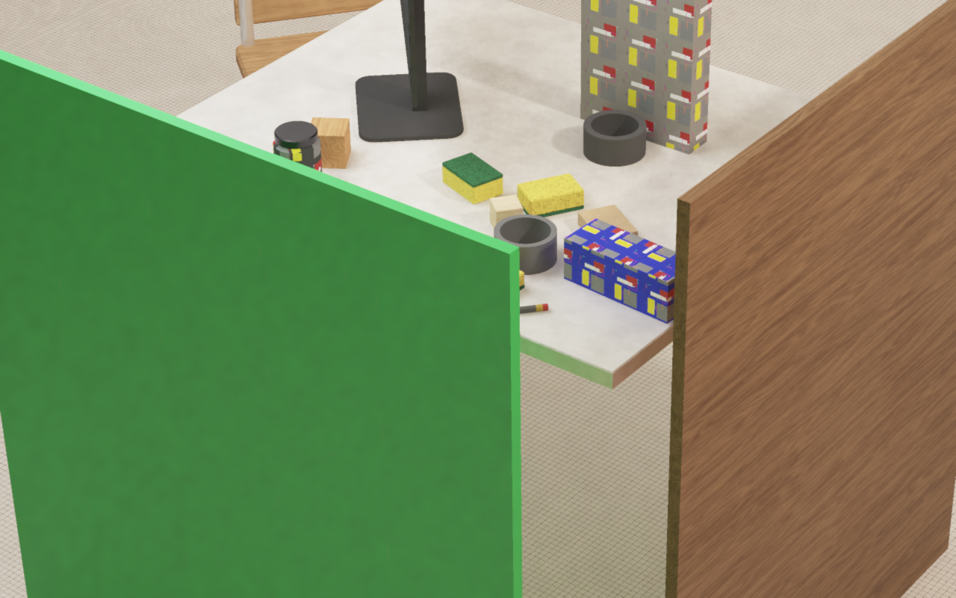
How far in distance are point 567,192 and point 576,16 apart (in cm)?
246.5

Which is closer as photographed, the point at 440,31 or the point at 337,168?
the point at 337,168

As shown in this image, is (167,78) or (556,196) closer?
(556,196)

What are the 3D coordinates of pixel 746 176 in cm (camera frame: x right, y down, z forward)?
(35.5, -16.3, 328.4)

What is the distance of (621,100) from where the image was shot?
3973 mm

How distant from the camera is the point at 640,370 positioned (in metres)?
4.850

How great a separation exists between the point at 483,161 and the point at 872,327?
651 mm

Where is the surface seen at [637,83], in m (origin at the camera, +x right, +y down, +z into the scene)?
(0.253, -0.342, 3.937)

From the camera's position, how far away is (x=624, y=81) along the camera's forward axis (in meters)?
3.953

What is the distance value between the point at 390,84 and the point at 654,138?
0.472m

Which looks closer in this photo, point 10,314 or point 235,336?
point 235,336

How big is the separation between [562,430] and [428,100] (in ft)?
2.832

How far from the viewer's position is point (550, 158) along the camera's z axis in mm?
3935

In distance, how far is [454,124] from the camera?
4016 mm

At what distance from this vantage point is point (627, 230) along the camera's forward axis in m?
3.700

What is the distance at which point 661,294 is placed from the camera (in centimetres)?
350.5

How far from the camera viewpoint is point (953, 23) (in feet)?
12.018
